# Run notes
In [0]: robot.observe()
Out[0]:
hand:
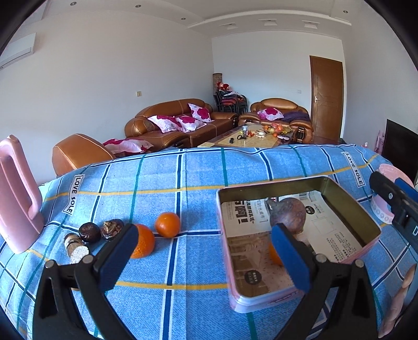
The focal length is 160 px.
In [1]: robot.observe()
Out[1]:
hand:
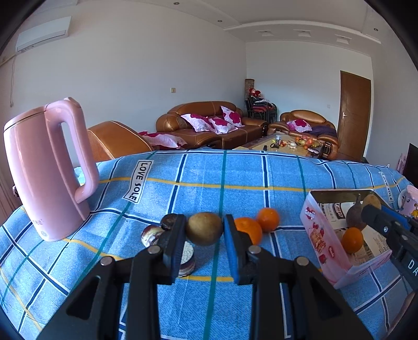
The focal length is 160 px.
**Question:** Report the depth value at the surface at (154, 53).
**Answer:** 183 cm

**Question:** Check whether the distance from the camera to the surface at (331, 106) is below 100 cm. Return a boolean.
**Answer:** false

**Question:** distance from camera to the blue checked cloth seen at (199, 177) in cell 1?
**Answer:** 29 cm

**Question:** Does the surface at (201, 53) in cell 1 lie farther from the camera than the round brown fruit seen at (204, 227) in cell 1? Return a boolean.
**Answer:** true

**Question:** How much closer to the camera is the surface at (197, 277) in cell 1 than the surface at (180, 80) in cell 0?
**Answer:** 272 cm

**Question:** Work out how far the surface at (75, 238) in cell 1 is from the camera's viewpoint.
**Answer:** 18 cm

